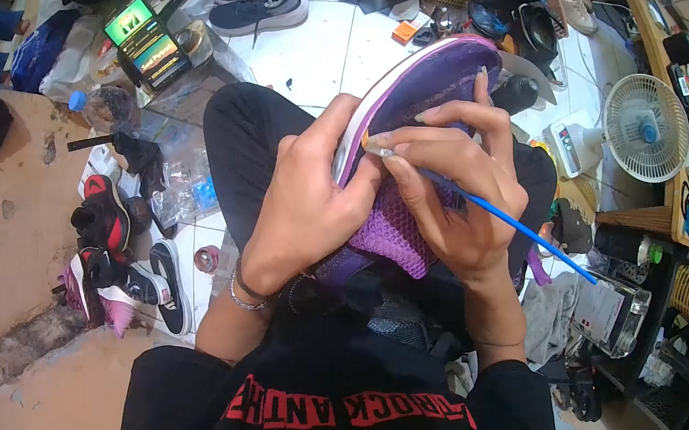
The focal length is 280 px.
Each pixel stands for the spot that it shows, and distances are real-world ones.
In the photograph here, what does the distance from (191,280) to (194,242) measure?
99mm

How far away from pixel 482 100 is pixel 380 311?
26.9cm

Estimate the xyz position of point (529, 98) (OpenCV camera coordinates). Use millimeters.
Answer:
(337, -218, 397)

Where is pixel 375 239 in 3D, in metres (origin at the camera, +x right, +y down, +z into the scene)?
(0.023, 0.018, 0.202)

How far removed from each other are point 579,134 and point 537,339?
20.18 inches

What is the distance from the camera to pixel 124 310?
469 mm

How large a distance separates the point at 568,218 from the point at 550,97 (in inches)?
10.50

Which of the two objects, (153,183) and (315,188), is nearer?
(315,188)

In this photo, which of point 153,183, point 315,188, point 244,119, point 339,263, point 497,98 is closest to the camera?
point 315,188

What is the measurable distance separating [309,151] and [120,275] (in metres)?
0.71

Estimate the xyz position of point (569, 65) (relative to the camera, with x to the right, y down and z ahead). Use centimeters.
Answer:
(62.3, -43.0, 49.8)

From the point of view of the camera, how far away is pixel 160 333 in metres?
0.62

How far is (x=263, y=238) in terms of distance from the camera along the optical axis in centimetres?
18.9

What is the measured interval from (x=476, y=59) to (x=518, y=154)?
1.073ft

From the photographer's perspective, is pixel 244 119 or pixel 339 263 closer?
pixel 339 263

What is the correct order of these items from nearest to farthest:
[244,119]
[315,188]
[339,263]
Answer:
[315,188], [339,263], [244,119]

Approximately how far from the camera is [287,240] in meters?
0.18

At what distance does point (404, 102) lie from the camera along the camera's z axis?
6.69 inches

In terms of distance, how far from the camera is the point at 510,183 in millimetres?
142

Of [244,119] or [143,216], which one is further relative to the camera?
[143,216]

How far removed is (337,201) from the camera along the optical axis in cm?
17.5

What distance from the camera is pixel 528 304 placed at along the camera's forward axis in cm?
54.8

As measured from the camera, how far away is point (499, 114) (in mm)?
136
